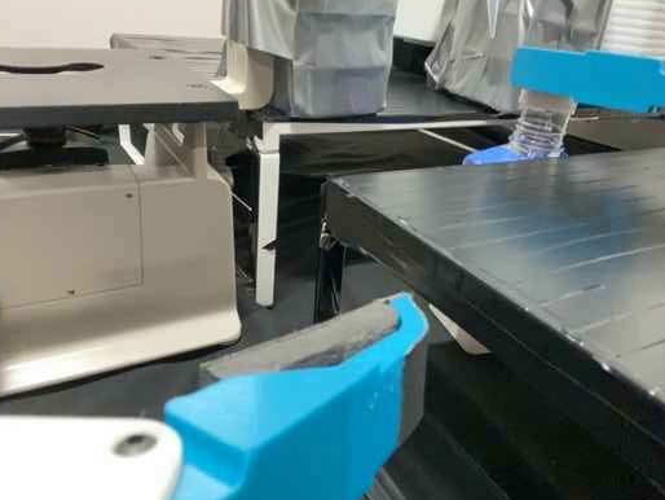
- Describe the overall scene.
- The view looks across an indoor workspace with dark-topped furniture and a floor that also looks dark. Part of a gripper shows in the foreground, and some items in the background are draped in silvery grey covers. A beige base with a dark top stands on one side.
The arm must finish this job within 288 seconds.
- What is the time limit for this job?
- The time limit is 288 seconds.
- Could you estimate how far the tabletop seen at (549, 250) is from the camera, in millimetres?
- 242 mm
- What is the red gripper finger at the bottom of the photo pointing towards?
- The finger is blue, not red.
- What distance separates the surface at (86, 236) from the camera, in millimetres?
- 354 mm
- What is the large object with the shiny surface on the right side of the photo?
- A black table
